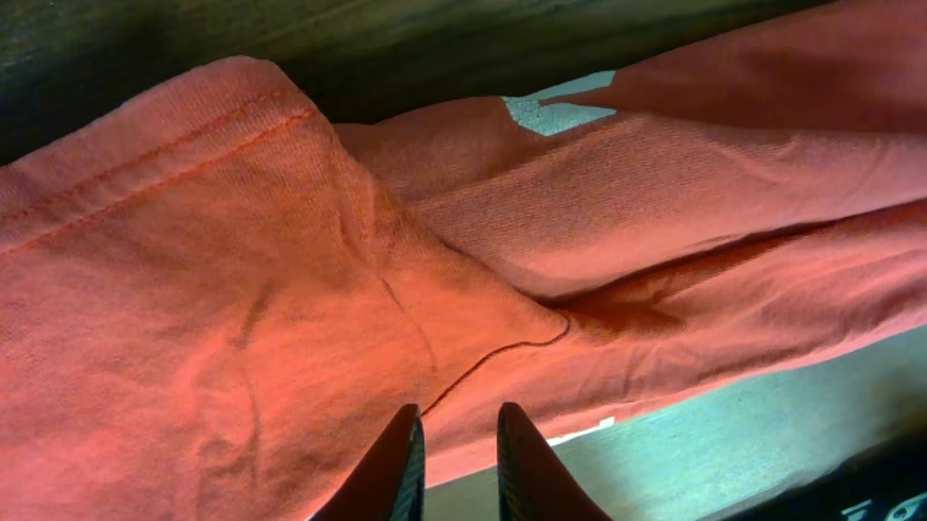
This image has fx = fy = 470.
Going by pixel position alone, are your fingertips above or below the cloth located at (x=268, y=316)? Below.
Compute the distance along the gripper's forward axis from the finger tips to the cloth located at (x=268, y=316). 0.032 metres.
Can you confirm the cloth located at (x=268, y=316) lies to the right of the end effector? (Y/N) N.
